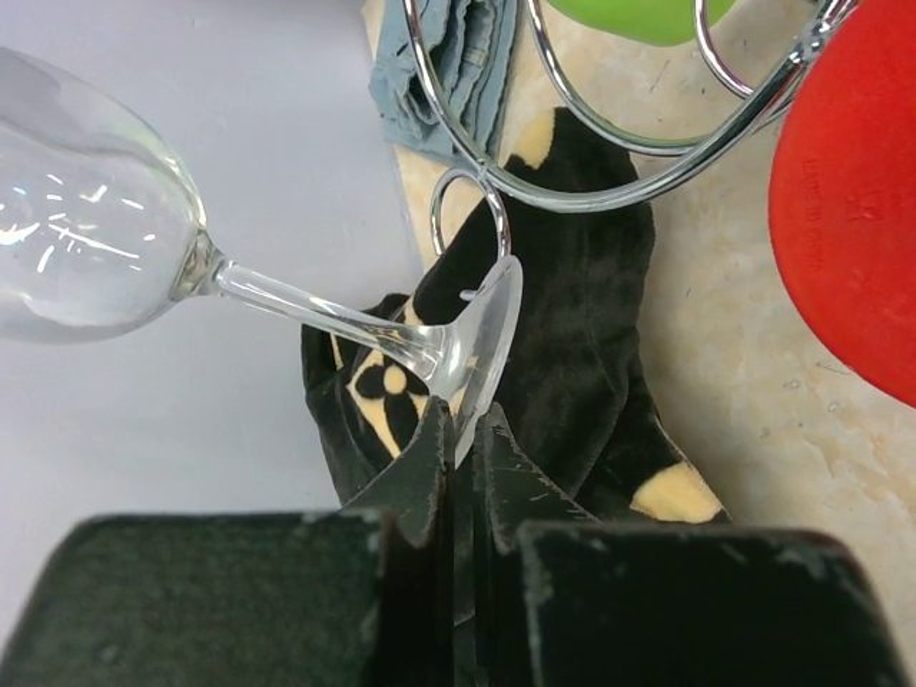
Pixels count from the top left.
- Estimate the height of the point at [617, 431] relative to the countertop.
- 10.3 centimetres
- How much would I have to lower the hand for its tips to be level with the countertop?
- 26.8 centimetres
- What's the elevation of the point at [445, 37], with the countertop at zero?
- 4.4 centimetres
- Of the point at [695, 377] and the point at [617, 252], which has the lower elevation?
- the point at [695, 377]
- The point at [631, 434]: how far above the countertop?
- 10.0 centimetres
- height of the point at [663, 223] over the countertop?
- 0.0 centimetres
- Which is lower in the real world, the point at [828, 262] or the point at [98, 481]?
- the point at [828, 262]
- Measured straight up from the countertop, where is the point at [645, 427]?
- 9.3 centimetres
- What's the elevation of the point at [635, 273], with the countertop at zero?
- 7.2 centimetres
